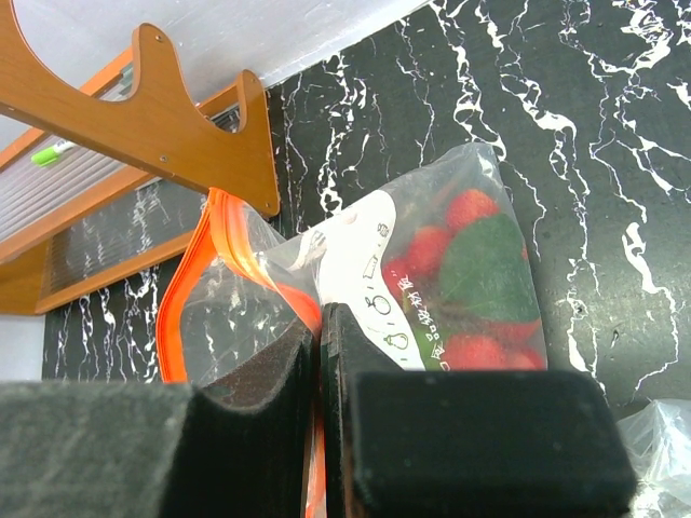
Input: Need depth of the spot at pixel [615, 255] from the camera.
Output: Approximately 12.3 in
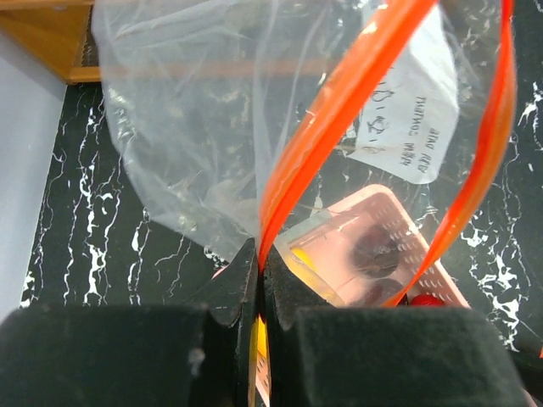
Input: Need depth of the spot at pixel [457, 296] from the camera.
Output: Approximately 12.1 in
